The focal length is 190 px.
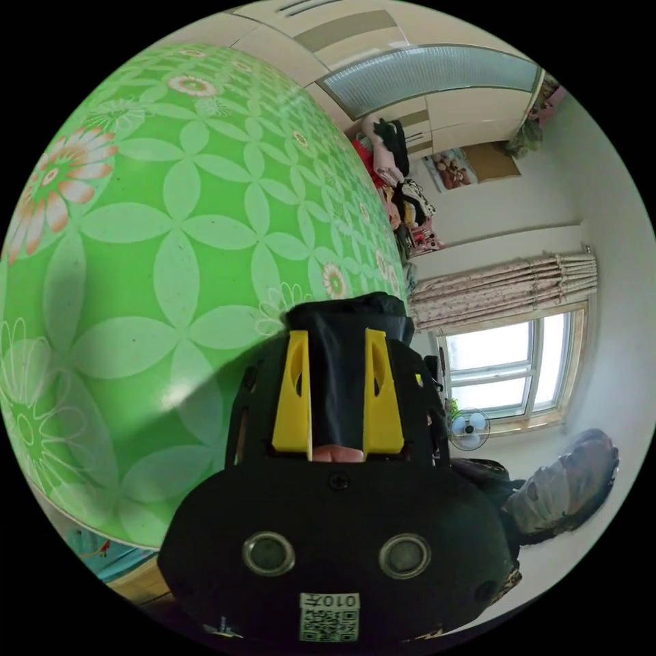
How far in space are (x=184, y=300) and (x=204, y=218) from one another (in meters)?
0.073

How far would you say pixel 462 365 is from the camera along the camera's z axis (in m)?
2.475

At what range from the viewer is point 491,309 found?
5.374 feet

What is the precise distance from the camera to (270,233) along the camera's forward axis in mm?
181

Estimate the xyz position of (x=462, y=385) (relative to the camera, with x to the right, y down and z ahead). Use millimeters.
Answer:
(2026, 775, 2480)

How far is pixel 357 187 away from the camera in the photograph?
1.622 feet

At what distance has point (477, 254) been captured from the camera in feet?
5.345

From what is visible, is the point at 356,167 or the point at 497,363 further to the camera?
the point at 497,363

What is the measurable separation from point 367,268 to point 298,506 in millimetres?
437

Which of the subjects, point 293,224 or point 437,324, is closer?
point 293,224

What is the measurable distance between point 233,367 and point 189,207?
0.135 metres

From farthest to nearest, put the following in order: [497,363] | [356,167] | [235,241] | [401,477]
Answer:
[497,363] > [356,167] > [235,241] > [401,477]

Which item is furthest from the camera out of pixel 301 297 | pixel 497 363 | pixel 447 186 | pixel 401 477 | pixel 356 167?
pixel 497 363

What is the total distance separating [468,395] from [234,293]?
3.410 metres

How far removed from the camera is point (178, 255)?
0.103m

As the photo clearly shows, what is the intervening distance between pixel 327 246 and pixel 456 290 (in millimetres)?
1983

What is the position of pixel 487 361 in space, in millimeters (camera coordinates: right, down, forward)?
(2300, 388, 2231)

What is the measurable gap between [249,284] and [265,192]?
124mm

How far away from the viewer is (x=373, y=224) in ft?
1.792

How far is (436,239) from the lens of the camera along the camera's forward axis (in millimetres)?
1857

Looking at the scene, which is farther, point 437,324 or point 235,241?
point 437,324

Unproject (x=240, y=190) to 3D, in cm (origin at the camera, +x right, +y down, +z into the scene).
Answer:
(-9.2, -14.7, 14.9)

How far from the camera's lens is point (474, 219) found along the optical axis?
1556 millimetres
